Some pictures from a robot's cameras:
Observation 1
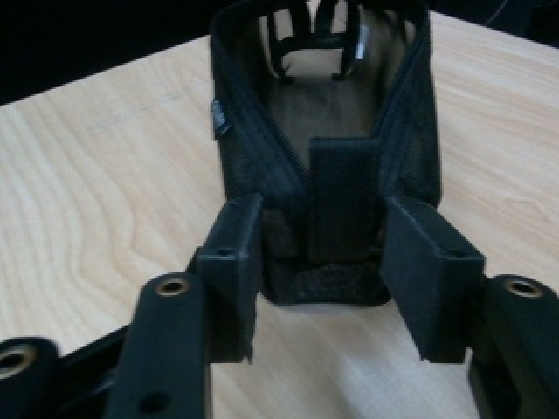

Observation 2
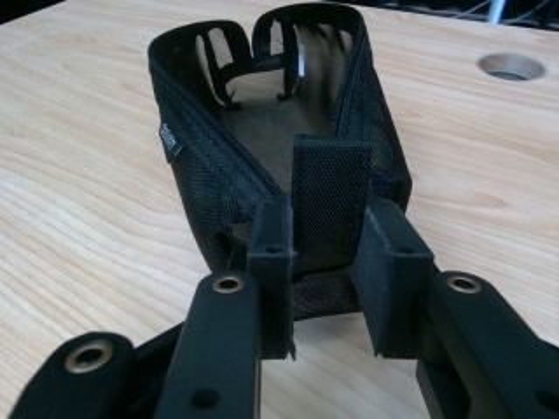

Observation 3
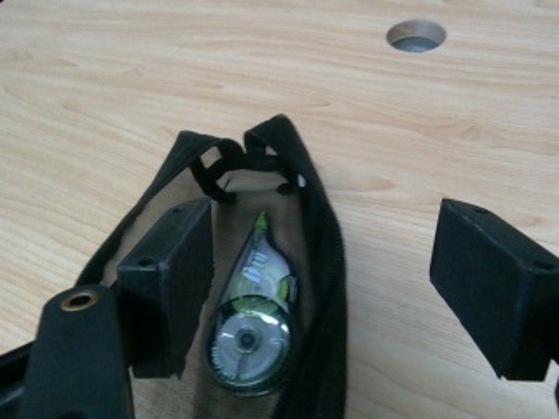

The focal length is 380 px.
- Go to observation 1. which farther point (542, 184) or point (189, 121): point (189, 121)
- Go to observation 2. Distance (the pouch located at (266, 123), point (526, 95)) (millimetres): 191
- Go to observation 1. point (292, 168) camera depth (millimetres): 102
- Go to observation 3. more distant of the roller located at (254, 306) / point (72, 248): point (72, 248)
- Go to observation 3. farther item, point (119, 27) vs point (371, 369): point (119, 27)
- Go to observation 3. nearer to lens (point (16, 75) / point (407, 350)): point (407, 350)
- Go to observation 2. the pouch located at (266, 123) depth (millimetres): 264
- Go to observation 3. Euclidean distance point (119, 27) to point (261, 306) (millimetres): 384
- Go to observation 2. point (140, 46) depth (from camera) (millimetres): 391
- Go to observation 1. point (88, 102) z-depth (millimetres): 290
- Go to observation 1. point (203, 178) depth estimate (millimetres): 220
